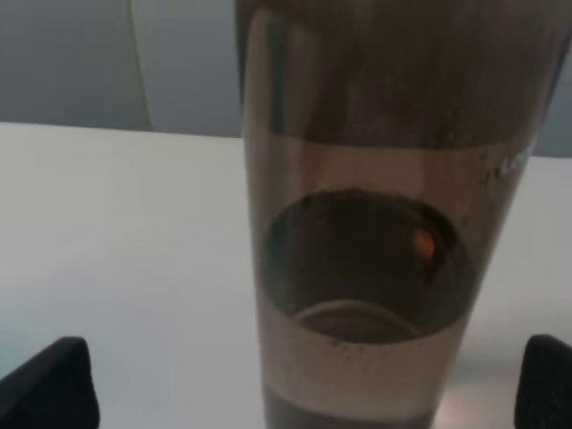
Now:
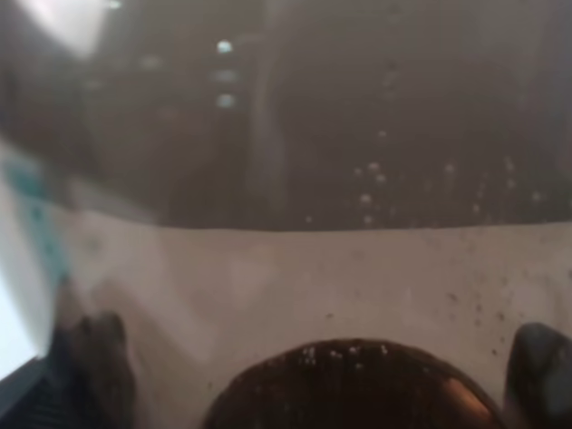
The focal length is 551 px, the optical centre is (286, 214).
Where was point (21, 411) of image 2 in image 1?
on the gripper
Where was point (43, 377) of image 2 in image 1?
on the gripper
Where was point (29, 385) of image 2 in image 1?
on the gripper
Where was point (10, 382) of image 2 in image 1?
on the gripper
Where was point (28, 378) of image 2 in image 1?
on the gripper
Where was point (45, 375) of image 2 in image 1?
on the gripper
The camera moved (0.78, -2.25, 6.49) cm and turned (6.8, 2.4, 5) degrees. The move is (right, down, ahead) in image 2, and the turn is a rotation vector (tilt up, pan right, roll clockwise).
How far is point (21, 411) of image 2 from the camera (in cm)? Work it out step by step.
In image 1: it moves with the camera, so can't triangulate
Estimated depth ≈ 9.9 cm
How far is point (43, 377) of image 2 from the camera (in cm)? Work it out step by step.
In image 1: it moves with the camera, so can't triangulate
Estimated depth ≈ 10.7 cm
